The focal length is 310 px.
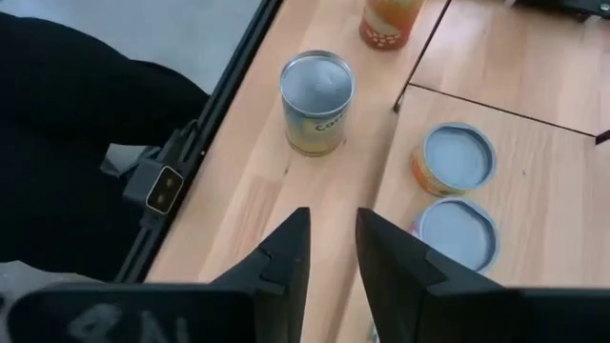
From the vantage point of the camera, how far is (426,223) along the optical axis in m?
0.255

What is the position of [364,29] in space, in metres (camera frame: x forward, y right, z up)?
(0.392, 0.072, 0.181)

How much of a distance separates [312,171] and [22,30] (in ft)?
1.681

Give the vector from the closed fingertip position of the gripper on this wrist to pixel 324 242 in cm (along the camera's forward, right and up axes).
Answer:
(21.2, 0.7, -5.6)

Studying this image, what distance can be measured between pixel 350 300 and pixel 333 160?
151 mm

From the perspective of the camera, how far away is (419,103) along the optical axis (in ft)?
1.062

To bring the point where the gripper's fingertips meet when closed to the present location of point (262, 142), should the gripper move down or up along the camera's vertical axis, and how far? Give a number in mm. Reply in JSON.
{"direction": "up", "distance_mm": 51}

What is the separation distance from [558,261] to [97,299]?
0.350 metres

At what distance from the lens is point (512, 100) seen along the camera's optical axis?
1.239 feet

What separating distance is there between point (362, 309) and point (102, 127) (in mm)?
541

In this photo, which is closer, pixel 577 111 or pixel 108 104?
pixel 577 111

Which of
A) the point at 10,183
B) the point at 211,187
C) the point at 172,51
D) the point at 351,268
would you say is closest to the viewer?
the point at 351,268

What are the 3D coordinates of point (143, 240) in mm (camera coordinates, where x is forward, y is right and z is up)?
(317, -170, -72)

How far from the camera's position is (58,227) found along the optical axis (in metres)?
0.489

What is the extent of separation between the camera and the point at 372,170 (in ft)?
1.139

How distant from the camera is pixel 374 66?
15.54 inches

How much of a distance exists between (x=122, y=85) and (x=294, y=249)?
1.917ft

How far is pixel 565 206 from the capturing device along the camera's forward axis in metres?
0.288

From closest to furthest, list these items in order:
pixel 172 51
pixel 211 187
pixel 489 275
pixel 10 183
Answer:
pixel 489 275
pixel 211 187
pixel 10 183
pixel 172 51

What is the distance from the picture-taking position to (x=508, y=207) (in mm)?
289

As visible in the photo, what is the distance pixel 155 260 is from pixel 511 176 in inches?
14.44

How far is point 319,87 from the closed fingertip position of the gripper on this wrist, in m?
0.187

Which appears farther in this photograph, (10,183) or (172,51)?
(172,51)

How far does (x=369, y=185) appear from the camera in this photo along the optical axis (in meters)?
0.341

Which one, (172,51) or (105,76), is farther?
(172,51)

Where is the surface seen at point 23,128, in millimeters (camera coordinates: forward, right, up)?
(491, -459, 68)

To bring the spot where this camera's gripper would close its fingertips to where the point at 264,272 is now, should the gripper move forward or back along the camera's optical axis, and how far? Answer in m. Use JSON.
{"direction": "back", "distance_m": 0.048}
